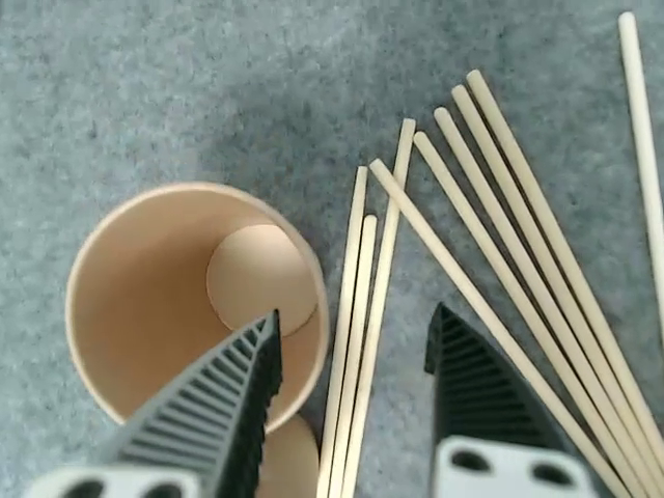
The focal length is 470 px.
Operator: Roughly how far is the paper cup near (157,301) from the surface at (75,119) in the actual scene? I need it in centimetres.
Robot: 9.7 cm
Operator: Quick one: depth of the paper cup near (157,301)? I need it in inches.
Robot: 7.2 in
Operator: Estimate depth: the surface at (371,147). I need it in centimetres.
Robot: 19.5 cm
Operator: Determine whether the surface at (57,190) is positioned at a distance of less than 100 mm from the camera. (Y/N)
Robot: N
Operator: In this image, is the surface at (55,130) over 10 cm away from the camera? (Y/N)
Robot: Y
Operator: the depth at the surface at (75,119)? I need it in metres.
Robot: 0.215 m
